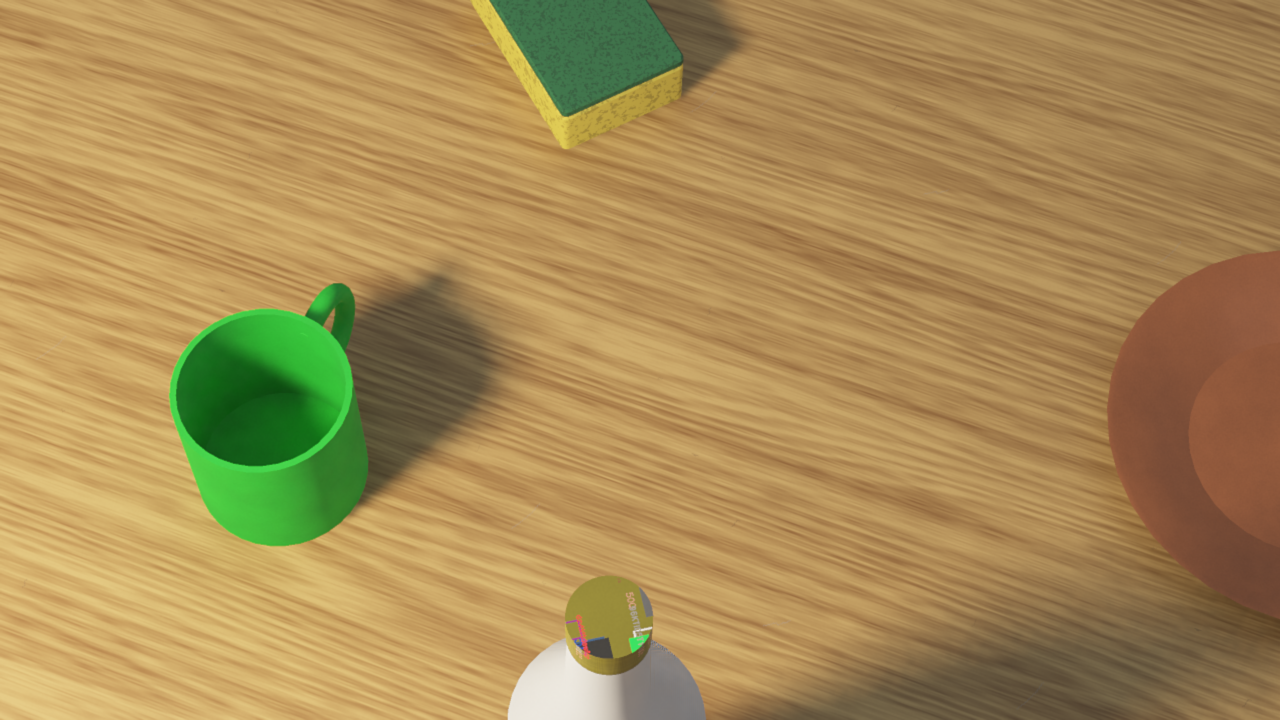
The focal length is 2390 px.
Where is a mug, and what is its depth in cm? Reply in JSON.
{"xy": [271, 417], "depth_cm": 116.8}
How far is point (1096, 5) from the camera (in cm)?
129.2
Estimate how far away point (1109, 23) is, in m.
1.287
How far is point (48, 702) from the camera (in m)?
1.105
